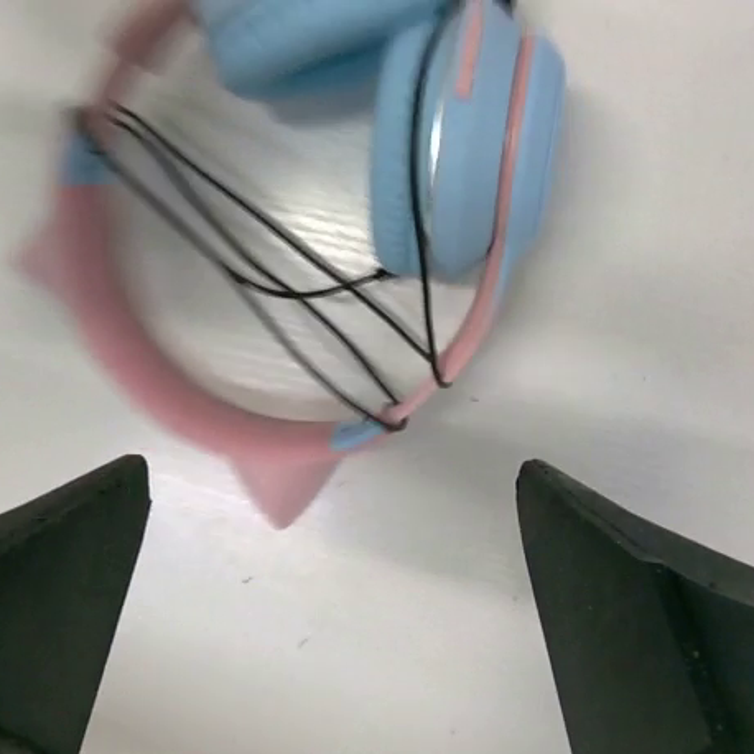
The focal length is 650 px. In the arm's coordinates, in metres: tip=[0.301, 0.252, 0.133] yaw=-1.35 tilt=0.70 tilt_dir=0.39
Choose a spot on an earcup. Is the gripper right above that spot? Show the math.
Earcup: at (269, 45)
Where the gripper would land: (385, 382)
Gap right in the picture ≈ -0.029 m
Gap up in the picture ≈ 0.111 m
Picture right, in the arm's axes = (cos(yaw), sin(yaw)) = (cos(-1.35), sin(-1.35)) = (0.219, -0.976)
Picture up, in the arm's axes = (-sin(yaw), cos(yaw)) = (0.976, 0.219)
Move = gap right × picture right + gap up × picture up = -0.029 × (0.219, -0.976) + 0.111 × (0.976, 0.219) = (0.102, 0.053) m
Target = tip + move = (0.301, 0.252) + (0.102, 0.053) = (0.403, 0.305) m
Distance to move = √(0.102² + 0.053²) = 0.115 m
Lined up (within 0.02 m)? 0.115 ≥ 0.02, so no
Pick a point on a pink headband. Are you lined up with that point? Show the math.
Pink headband: at (283, 460)
Where the gripper would land: (385, 382)
Gap right in the picture ≈ -0.038 m
Gap up in the picture ≈ -0.028 m
Picture right, in the arm's axes = (cos(yaw), sin(yaw)) = (cos(-1.35), sin(-1.35)) = (0.219, -0.976)
Picture up, in the arm's axes = (-sin(yaw), cos(yaw)) = (0.976, 0.219)
Move = gap right × picture right + gap up × picture up = -0.038 × (0.219, -0.976) + (-0.028) × (0.976, 0.219) = (-0.036, 0.031) m
Target = tip + move = (0.301, 0.252) + (-0.036, 0.031) = (0.265, 0.283) m
Distance to move = √((-0.036)² + 0.031²) = 0.048 m
Lined up (within 0.02 m)? 0.048 ≥ 0.02, so no
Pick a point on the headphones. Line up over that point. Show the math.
Headphones: at (470, 83)
Where the gripper would land: (385, 382)
Gap right in the picture ≈ 0.030 m
Gap up in the picture ≈ 0.097 m
Picture right, in the arm's axes = (cos(yaw), sin(yaw)) = (cos(-1.35), sin(-1.35)) = (0.219, -0.976)
Picture up, in the arm's axes = (-sin(yaw), cos(yaw)) = (0.976, 0.219)
Move = gap right × picture right + gap up × picture up = 0.030 × (0.219, -0.976) + 0.097 × (0.976, 0.219) = (0.101, -0.008) m
Target = tip + move = (0.301, 0.252) + (0.101, -0.008) = (0.402, 0.244) m
Distance to move = √(0.101² + (-0.008)²) = 0.101 m
Lined up to begin with (within 0.02 m)? 0.101 ≥ 0.02, so no
